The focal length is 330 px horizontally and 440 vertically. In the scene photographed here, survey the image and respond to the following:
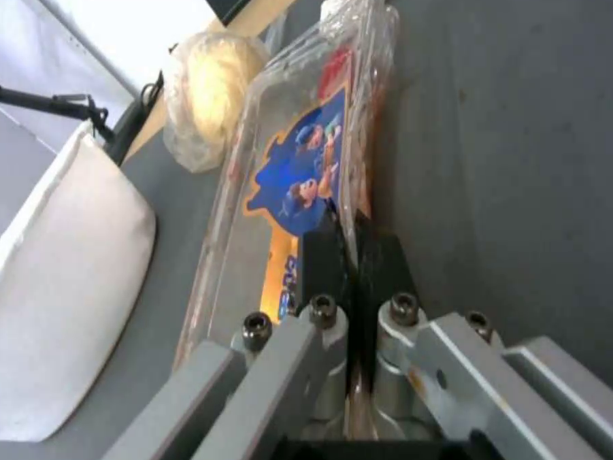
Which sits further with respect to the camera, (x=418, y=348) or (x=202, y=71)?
(x=202, y=71)

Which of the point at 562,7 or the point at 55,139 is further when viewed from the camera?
the point at 55,139

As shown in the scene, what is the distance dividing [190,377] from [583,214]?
11.8 centimetres

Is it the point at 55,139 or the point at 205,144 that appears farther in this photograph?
the point at 55,139

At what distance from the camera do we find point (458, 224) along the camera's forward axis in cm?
12.5

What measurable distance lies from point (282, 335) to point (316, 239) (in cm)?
4.0

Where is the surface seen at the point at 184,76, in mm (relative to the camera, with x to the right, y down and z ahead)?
(-103, -98, 280)

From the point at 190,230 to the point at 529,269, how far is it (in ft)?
0.790

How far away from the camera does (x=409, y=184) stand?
14.9cm

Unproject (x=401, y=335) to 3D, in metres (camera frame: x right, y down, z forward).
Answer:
(0.025, 0.021, 0.086)

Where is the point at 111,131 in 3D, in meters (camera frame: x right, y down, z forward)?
(-0.434, -0.164, 0.739)

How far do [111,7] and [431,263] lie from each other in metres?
0.899

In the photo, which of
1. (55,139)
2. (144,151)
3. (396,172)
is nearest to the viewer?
(396,172)

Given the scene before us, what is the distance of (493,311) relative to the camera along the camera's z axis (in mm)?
105

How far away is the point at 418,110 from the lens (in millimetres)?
164

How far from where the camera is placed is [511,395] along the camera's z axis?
0.062m

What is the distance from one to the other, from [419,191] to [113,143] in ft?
2.342

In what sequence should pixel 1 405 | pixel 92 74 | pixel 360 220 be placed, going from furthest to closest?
pixel 92 74 > pixel 1 405 > pixel 360 220

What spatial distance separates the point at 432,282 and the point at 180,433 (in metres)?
0.093

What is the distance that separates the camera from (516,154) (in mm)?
122

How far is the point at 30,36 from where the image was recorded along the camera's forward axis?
2.668 feet

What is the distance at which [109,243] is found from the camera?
0.271m

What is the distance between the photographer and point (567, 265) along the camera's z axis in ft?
0.318
